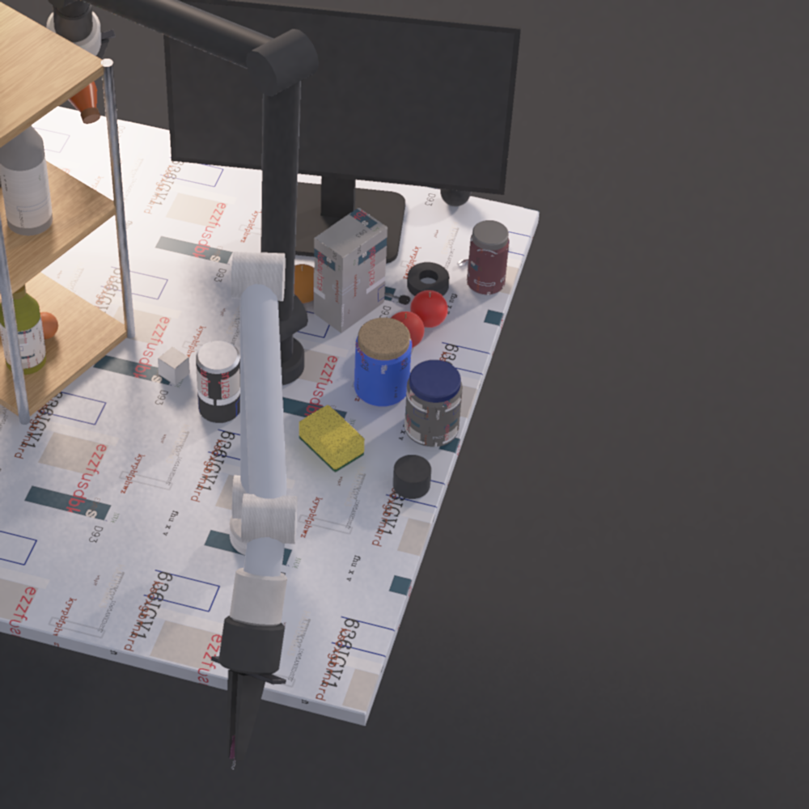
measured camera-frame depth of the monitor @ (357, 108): 3.30 m.
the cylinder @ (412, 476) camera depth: 3.10 m.
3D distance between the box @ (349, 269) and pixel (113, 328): 0.39 m.
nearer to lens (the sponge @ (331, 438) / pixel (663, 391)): The sponge @ (331, 438).
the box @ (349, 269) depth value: 3.24 m.
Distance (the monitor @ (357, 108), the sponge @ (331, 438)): 0.54 m.
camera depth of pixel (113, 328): 3.30 m.
